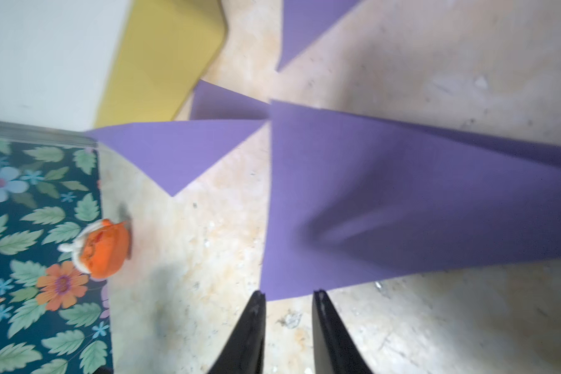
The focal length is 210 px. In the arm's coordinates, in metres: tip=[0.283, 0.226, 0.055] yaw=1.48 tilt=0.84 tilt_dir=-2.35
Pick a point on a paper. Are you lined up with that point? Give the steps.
Paper: at (392, 200)
Where the gripper would land if lowered straight down: (334, 271)
Gap right in the picture ≈ 0.034 m
Gap up in the picture ≈ 0.042 m
Picture right, in the arm's axes = (cos(yaw), sin(yaw)) = (cos(1.48), sin(1.48)) = (0.091, 0.996)
Picture up, in the arm's axes = (-sin(yaw), cos(yaw)) = (-0.996, 0.091)
Move = gap right × picture right + gap up × picture up = 0.034 × (0.091, 0.996) + 0.042 × (-0.996, 0.091) = (-0.039, 0.038) m
Target = tip + move = (0.283, 0.226) + (-0.039, 0.038) = (0.244, 0.264) m
Distance to move = √((-0.039)² + 0.038²) = 0.054 m
Lined up (within 0.02 m)? 0.054 ≥ 0.02, so no
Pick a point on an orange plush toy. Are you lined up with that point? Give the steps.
Orange plush toy: at (99, 248)
Where the gripper would land if lowered straight down: (334, 271)
Gap right in the picture ≈ -0.407 m
Gap up in the picture ≈ -0.048 m (measured parallel to the ground, though from here the point appears above the landing spot)
Picture right, in the arm's axes = (cos(yaw), sin(yaw)) = (cos(1.48), sin(1.48)) = (0.091, 0.996)
Picture up, in the arm's axes = (-sin(yaw), cos(yaw)) = (-0.996, 0.091)
Move = gap right × picture right + gap up × picture up = -0.407 × (0.091, 0.996) + (-0.048) × (-0.996, 0.091) = (0.011, -0.410) m
Target = tip + move = (0.283, 0.226) + (0.011, -0.410) = (0.294, -0.184) m
Distance to move = √(0.011² + (-0.410)²) = 0.410 m
Lined up (within 0.02 m)? 0.410 ≥ 0.02, so no
